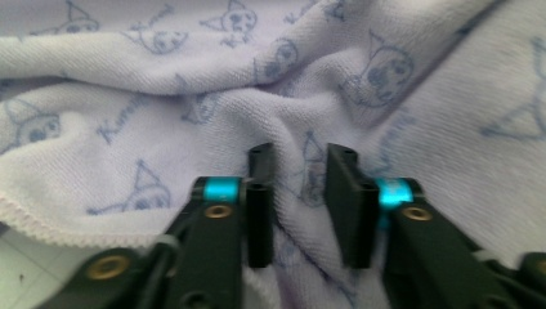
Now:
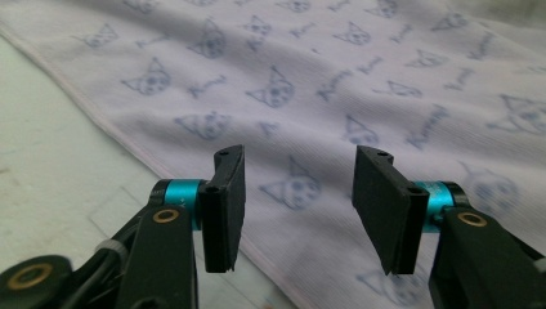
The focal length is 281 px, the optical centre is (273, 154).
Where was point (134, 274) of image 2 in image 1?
on the gripper
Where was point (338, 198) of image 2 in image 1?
hidden
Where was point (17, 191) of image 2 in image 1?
out of view
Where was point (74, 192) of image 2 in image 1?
out of view
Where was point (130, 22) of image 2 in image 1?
out of view
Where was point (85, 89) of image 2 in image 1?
out of view
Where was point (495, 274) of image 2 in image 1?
on the gripper
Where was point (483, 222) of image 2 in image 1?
on the gripper
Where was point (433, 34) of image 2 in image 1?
out of view
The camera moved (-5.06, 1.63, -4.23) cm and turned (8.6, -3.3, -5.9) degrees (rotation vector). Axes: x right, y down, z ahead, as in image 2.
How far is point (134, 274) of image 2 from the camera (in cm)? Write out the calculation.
Same point in image 1: it moves with the camera, so can't triangulate
Depth ≈ 5.2 cm
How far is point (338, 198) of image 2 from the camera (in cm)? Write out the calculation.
Same point in image 1: hidden, so can't triangulate
Depth ≈ 14.7 cm
